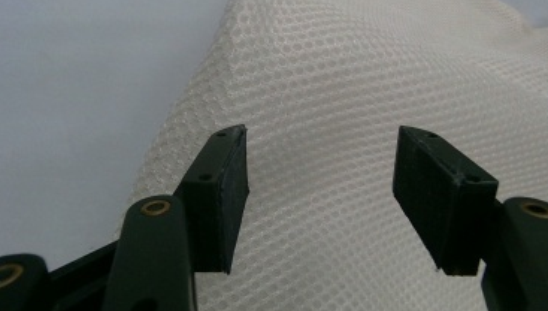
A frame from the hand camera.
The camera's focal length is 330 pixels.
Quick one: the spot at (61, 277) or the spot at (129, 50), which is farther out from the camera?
The spot at (129, 50).

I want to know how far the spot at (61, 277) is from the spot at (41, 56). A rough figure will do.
My estimate is 13 centimetres.

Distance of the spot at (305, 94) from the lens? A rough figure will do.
Depth: 14 centimetres.

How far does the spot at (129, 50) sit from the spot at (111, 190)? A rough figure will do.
Just about 7 centimetres.

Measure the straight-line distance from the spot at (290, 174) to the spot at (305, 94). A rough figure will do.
About 4 centimetres, straight-line.

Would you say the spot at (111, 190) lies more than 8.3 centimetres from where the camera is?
yes

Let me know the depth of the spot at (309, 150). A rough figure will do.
It's about 14 centimetres away.

